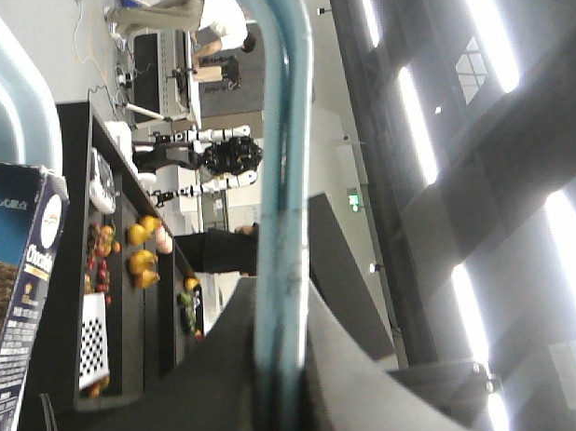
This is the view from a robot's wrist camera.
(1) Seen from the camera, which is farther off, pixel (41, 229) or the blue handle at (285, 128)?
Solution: pixel (41, 229)
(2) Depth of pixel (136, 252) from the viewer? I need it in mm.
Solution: around 1889 millimeters
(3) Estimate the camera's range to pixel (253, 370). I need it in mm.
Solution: around 73 millimeters
